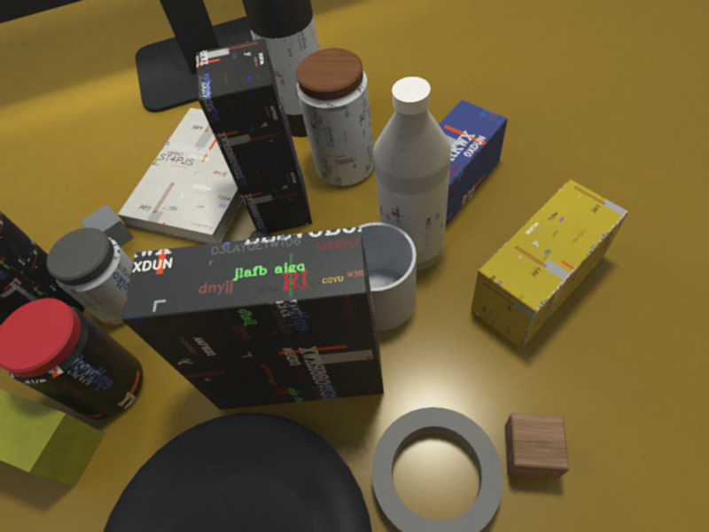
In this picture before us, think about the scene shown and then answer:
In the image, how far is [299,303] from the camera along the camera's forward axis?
33.7cm

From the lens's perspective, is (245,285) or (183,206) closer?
(245,285)

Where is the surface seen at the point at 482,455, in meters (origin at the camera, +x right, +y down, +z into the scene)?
(0.110, 0.162, 0.439)

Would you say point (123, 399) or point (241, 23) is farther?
point (241, 23)

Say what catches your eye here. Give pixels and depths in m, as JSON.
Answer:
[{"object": "box", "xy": [253, 133], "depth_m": 0.491}, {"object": "jar", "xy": [337, 114], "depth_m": 0.547}, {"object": "cube", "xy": [536, 446], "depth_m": 0.421}]

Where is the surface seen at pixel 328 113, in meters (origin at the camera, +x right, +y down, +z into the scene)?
(-0.028, -0.163, 0.545)

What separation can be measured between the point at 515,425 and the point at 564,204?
0.715 feet

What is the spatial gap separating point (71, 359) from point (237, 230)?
0.831 feet

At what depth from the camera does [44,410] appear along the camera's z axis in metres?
0.455

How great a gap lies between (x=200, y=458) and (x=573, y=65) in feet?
2.282

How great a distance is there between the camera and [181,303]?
0.342 m

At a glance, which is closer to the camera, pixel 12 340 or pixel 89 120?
pixel 12 340

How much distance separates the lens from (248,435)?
47.7cm

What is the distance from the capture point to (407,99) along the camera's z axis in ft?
1.317

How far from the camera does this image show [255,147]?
50.6cm

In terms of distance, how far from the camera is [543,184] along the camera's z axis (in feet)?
2.028

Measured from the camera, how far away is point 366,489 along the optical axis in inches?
17.98

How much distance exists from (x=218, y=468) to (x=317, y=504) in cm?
9.9
